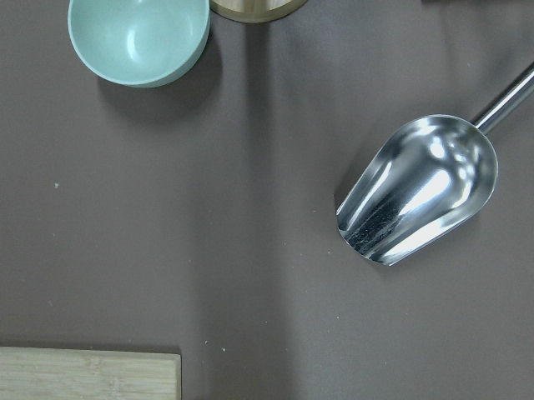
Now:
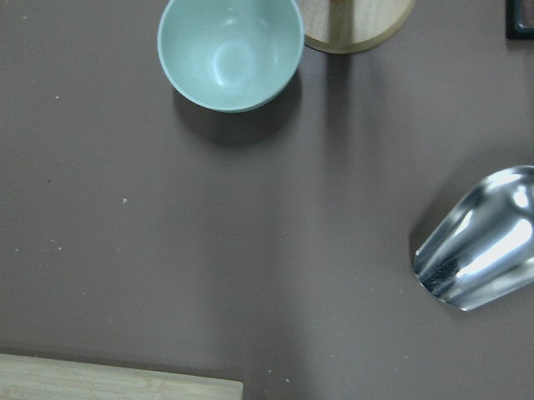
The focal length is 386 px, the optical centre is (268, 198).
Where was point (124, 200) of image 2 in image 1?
[56, 185]
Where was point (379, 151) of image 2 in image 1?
[300, 115]
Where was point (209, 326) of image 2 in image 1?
[145, 301]
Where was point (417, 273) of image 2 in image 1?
[342, 233]
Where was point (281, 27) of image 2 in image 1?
out of view
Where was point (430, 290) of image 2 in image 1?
[357, 249]
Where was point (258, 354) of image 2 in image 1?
[194, 326]
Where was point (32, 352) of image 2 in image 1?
out of view
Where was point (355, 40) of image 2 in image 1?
[269, 7]
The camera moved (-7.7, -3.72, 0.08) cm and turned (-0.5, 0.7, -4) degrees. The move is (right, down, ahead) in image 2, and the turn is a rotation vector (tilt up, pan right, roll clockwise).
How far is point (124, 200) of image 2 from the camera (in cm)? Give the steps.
Same point in image 1: (56, 185)
Lens distortion: small
Corrected for the turn = (56, 185) rotated by (0.5, -0.7, 4) degrees = (51, 166)
Disparity in x = 51 − 124 = -73 px
Pixels from centre = 51 − 268 = -217 px
Depth = (focal length × move right − pixels from centre × move ahead) / disparity = (386 × (-7.7) − (-217) × 0.08) / (-73) = (-2972.2 − (-17.36)) / (-73) = -2954.84 / (-73) = 40.5 cm
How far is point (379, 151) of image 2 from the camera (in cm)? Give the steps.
Same point in image 1: (300, 115)
Lens distortion: small
Corrected for the turn = (300, 115) rotated by (0.5, -0.7, 4) degrees = (301, 114)
Disparity in x = 301 − 379 = -78 px
Pixels from centre = 301 − 268 = 33 px
Depth = (focal length × move right − pixels from centre × move ahead) / disparity = (386 × (-7.7) − 33 × 0.08) / (-78) = (-2972.2 − 2.64) / (-78) = -2974.84 / (-78) = 38.1 cm
